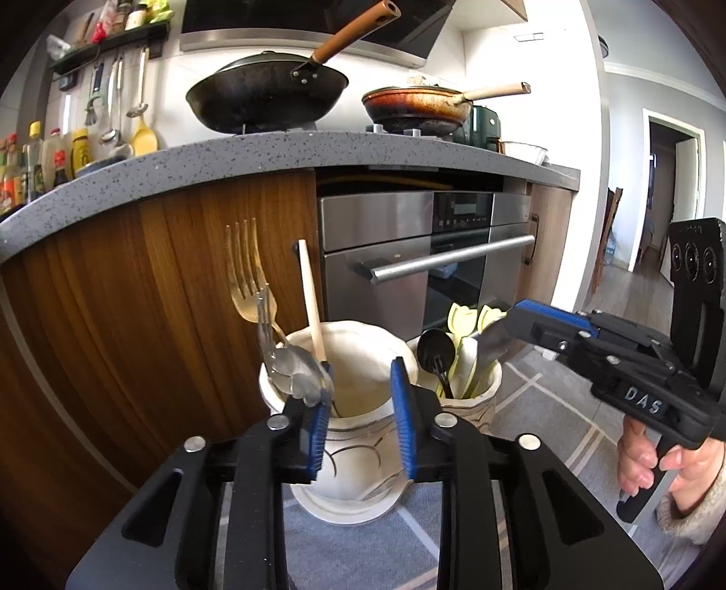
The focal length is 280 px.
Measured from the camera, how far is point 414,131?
508mm

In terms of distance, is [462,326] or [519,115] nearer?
[462,326]

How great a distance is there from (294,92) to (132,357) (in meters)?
0.490

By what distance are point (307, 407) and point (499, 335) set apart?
5.06 inches

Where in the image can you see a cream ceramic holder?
[345, 408]

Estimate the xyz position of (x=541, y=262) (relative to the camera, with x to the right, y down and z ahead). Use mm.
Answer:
(599, -128, 796)

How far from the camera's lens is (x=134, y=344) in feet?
0.859

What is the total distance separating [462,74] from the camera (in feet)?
3.147

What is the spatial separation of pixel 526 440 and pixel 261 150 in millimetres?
307

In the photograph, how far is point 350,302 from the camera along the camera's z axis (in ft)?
1.399

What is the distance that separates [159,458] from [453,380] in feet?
1.610

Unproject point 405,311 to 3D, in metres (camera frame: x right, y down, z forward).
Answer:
(0.077, 0.020, 0.504)

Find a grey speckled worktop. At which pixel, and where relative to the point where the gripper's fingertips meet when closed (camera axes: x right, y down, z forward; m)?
(272, 149), offset (-0.095, -0.191, 0.120)

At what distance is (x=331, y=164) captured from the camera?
0.962ft

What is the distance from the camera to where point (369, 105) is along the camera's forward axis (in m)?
0.636

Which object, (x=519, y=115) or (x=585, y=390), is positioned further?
(x=519, y=115)

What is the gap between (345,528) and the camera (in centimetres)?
17.6

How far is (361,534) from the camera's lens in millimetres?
170

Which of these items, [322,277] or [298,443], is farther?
[322,277]
